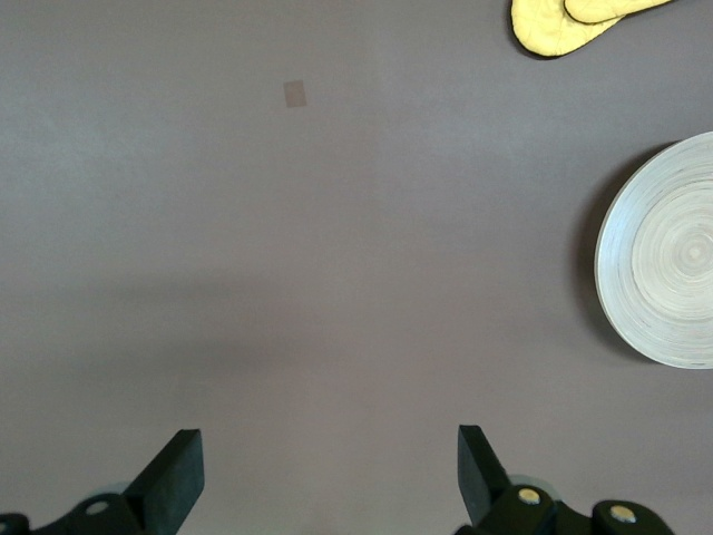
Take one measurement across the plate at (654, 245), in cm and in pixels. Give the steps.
Physical size ≈ 25.0 cm
Edge pixels: (653, 158), (653, 359)
Size in pixels = 359 - 158 = 201 px
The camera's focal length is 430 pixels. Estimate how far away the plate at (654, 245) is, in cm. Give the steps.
Depth = focal length × physical size / size in pixels = 430 × 25.0 / 201 = 53.5 cm
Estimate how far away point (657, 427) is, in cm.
60.7
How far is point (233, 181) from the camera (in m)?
0.525
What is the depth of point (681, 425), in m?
0.608
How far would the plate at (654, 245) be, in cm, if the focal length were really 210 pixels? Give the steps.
Depth = focal length × physical size / size in pixels = 210 × 25.0 / 201 = 26.1 cm
